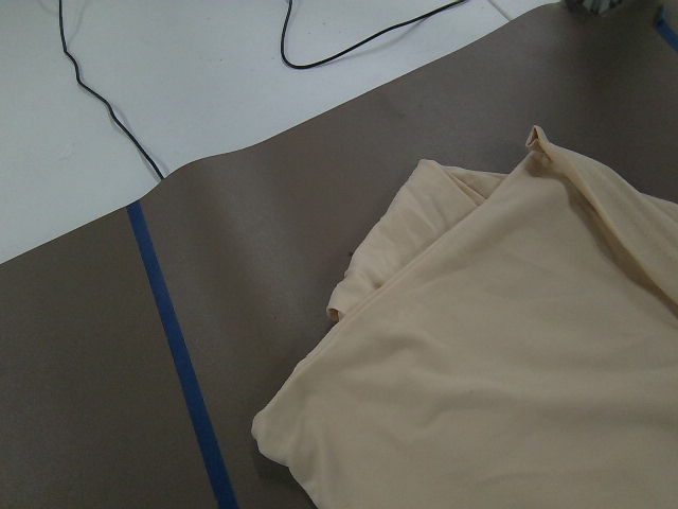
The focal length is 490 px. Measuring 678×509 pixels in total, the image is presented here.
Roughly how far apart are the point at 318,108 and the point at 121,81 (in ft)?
0.812

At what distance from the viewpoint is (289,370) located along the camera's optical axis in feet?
0.934

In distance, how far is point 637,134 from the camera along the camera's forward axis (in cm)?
32.3

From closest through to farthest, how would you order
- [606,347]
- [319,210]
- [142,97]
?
[606,347], [319,210], [142,97]

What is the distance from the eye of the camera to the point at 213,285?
31.6cm

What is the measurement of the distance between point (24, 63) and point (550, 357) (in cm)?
68.9

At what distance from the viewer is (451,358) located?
274mm

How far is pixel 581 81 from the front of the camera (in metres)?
0.348

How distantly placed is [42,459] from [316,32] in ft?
1.610

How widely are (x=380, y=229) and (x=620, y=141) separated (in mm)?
170

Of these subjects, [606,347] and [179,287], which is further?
[179,287]

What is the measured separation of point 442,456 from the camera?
25.0cm

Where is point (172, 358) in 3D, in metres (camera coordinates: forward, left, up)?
(0.298, 0.101, -0.061)

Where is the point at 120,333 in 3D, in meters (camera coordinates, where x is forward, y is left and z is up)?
(0.311, 0.138, -0.048)

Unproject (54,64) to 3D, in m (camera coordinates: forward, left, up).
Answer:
(0.608, 0.353, 0.239)

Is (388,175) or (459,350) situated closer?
(459,350)

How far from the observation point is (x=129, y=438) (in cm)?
28.0

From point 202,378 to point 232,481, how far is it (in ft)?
0.199

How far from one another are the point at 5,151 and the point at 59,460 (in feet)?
1.385

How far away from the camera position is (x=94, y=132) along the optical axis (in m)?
0.546

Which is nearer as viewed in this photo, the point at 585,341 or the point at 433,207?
the point at 585,341

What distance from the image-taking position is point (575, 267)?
28.8 cm

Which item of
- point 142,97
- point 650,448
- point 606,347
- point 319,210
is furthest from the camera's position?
point 142,97
